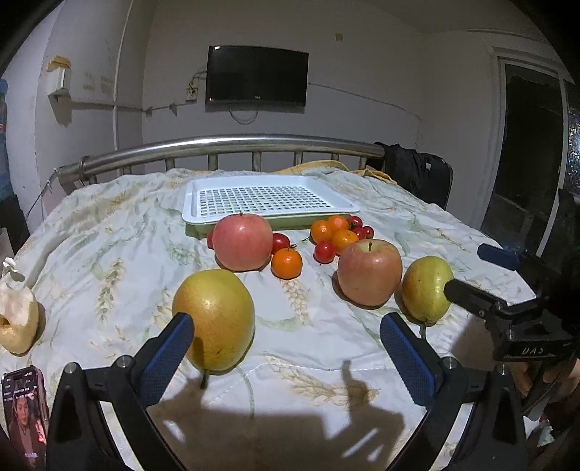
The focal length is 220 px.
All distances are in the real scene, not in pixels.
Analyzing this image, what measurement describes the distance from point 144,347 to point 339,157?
2.700ft

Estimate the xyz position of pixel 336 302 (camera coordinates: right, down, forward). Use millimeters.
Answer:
(53, 56, 229)

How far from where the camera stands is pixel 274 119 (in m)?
1.538

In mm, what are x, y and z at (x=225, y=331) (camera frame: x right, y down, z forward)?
(-40, 54, 136)

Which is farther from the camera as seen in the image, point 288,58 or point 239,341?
point 288,58

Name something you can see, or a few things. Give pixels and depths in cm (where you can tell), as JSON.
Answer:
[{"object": "metal bed rail", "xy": [225, 143], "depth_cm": 59.4}, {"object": "white slotted tray", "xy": [270, 197], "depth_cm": 47.9}, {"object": "phone", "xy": [24, 409]}, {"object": "half-eaten pear", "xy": [16, 322]}, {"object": "black bag", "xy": [416, 170], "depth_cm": 83.2}]

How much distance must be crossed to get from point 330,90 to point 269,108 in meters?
0.570

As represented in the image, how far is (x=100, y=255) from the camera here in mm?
244

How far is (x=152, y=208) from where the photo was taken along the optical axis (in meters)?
0.415

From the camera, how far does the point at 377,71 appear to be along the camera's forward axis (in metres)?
1.482

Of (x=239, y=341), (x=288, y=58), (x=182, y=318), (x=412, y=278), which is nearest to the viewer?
(x=182, y=318)

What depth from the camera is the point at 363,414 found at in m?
0.122

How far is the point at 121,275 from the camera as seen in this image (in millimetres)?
223

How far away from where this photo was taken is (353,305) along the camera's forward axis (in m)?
0.229

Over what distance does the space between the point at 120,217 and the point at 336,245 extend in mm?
420

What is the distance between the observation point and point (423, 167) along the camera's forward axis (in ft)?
2.786

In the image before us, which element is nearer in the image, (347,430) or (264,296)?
(347,430)

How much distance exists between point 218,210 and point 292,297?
0.802 ft
